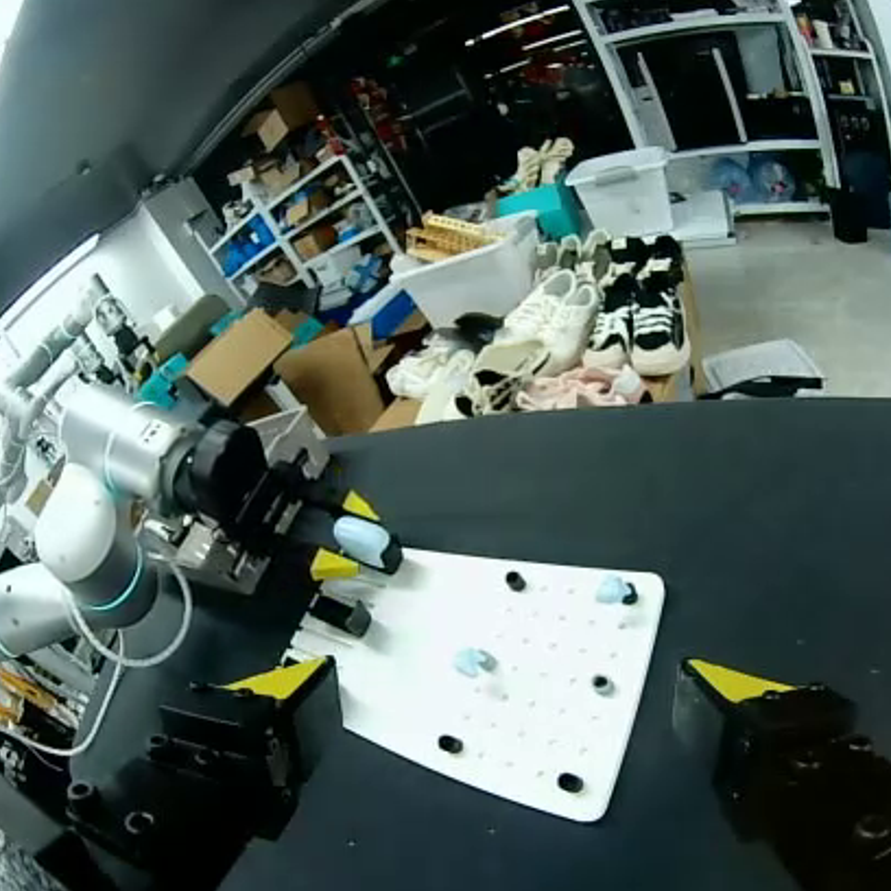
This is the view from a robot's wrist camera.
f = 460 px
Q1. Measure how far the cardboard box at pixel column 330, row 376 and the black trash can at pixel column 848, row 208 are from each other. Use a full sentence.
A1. Between the cardboard box at pixel column 330, row 376 and the black trash can at pixel column 848, row 208, the distance is 2.836 metres.

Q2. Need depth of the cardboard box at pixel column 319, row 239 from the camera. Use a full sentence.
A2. Seen from the camera, the cardboard box at pixel column 319, row 239 lies at a depth of 3.269 metres.

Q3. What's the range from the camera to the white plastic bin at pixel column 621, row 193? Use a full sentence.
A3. Measured from the camera, the white plastic bin at pixel column 621, row 193 is 1.089 metres away.

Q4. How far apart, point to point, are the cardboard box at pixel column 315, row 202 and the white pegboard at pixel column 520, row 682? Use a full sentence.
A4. The distance of the cardboard box at pixel column 315, row 202 from the white pegboard at pixel column 520, row 682 is about 3.936 metres.

